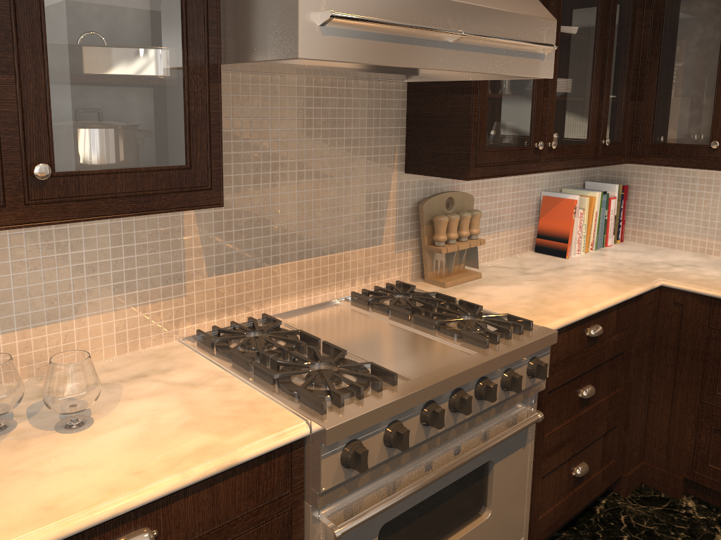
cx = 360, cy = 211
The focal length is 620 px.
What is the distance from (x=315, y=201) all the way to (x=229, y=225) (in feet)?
1.07

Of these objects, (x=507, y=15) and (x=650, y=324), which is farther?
(x=650, y=324)

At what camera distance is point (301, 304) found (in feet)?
6.81

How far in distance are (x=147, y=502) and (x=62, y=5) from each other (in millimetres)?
940

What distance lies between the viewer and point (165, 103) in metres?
1.36

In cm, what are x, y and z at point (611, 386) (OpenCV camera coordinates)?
(97, 68, 240)

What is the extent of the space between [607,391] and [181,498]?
1.78 metres

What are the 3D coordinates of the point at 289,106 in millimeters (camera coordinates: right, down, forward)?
(-221, -327, 1938)

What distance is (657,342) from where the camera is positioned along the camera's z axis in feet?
8.46

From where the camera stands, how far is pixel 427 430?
61.3 inches

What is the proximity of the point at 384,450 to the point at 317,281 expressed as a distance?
2.49 ft

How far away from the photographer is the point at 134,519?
111 centimetres

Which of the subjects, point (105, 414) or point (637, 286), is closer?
point (105, 414)

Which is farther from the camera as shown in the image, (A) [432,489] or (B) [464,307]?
(B) [464,307]

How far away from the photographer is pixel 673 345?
2.54m

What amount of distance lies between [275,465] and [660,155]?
2275 millimetres

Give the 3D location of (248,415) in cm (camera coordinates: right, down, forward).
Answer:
(-24, 45, 136)

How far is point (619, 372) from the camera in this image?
7.99 feet

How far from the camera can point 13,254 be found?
147cm

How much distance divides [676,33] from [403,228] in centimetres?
151

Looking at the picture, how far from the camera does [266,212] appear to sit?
1933mm

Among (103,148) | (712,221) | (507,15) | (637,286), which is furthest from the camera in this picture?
(712,221)

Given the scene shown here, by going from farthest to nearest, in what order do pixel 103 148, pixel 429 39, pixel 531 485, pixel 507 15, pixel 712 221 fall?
pixel 712 221
pixel 531 485
pixel 507 15
pixel 429 39
pixel 103 148
